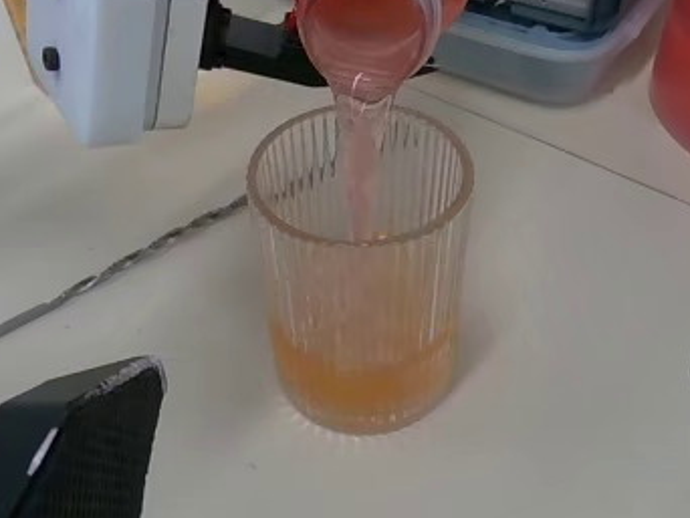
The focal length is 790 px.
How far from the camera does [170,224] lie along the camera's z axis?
356 mm

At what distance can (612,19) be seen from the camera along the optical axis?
1.294 feet

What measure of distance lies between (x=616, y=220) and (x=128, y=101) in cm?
23.4

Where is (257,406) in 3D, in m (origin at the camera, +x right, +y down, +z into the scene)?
(-0.032, 0.054, 0.287)

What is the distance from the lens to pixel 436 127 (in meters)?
0.24

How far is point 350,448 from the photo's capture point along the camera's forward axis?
10.78 inches

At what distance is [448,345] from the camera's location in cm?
26.9

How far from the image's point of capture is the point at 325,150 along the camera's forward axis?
25.9 centimetres

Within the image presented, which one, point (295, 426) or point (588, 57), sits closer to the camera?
point (295, 426)

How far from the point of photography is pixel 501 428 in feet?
0.91

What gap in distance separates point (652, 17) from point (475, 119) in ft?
0.46

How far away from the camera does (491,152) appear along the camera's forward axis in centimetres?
39.2

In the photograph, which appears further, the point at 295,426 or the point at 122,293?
the point at 122,293

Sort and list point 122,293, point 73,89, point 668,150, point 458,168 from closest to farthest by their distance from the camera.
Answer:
point 73,89, point 458,168, point 122,293, point 668,150

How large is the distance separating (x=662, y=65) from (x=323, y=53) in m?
0.24

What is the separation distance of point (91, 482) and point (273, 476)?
0.647 feet

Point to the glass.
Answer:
(360,277)

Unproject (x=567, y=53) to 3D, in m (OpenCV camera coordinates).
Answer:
(0.107, -0.099, 0.388)
